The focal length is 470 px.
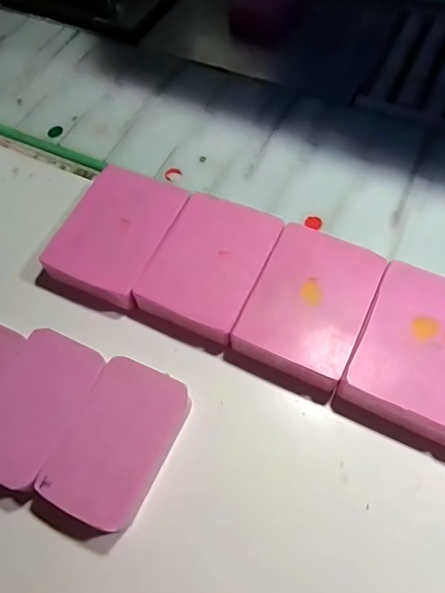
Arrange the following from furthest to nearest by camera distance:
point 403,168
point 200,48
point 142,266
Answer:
point 200,48, point 403,168, point 142,266

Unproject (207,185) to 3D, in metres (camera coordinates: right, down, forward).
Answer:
(-0.009, -0.070, 0.294)

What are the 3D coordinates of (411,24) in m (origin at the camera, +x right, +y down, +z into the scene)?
(0.152, -0.219, 0.377)

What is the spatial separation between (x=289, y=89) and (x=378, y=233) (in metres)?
0.138

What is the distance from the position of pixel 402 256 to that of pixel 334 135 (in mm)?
100

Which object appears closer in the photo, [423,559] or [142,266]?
[423,559]

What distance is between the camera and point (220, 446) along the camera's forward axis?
0.228 m

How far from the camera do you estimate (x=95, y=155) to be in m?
0.313

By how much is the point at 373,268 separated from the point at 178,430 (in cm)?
13.0

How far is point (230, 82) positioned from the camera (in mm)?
344

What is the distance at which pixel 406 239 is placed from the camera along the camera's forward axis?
270 mm

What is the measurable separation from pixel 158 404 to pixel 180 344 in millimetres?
41

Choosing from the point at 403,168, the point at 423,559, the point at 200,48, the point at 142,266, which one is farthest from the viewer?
the point at 200,48

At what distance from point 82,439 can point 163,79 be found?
0.859 ft

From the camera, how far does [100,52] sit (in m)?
0.365

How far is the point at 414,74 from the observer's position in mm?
350

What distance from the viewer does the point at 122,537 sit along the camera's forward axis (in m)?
0.210

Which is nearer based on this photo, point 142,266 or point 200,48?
point 142,266

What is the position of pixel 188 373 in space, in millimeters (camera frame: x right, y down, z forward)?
(-18, 40, 246)

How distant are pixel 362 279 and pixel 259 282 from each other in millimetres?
53

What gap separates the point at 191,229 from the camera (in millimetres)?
264

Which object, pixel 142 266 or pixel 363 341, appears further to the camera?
pixel 142 266

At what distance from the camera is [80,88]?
0.344m
